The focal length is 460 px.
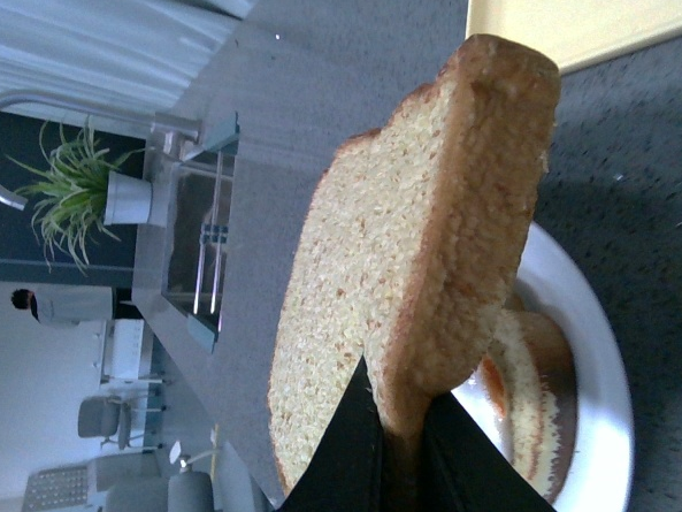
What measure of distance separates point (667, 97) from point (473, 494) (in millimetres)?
194

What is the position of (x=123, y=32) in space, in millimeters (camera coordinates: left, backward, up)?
(392, -824, 403)

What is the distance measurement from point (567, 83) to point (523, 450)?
17.3 centimetres

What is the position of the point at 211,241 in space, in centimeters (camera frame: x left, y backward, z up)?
(23.3, -82.1, 2.7)

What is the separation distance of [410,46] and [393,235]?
30.3 centimetres

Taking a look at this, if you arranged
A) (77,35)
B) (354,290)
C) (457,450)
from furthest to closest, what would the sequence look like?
(77,35)
(354,290)
(457,450)

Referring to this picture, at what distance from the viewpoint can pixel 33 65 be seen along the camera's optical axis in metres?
1.013

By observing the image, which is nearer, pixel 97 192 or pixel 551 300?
pixel 551 300

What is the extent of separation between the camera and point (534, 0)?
0.814ft

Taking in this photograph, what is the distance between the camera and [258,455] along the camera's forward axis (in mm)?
529

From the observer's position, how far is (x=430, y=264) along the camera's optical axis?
7.4 cm

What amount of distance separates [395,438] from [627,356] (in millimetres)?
153

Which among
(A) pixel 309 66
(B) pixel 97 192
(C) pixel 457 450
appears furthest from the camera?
(B) pixel 97 192

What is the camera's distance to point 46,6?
2.405 ft

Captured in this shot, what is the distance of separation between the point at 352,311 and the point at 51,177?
1.463 m

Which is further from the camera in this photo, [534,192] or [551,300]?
[551,300]

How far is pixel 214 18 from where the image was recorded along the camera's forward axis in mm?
762

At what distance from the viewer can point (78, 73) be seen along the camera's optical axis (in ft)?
3.486

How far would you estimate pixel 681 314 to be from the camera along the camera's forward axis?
0.559 ft

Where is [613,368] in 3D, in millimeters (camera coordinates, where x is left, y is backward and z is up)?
(-97, -162, -40)

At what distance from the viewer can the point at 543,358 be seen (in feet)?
0.569

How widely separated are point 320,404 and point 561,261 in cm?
11.6

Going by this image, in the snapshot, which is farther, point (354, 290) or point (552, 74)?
point (354, 290)
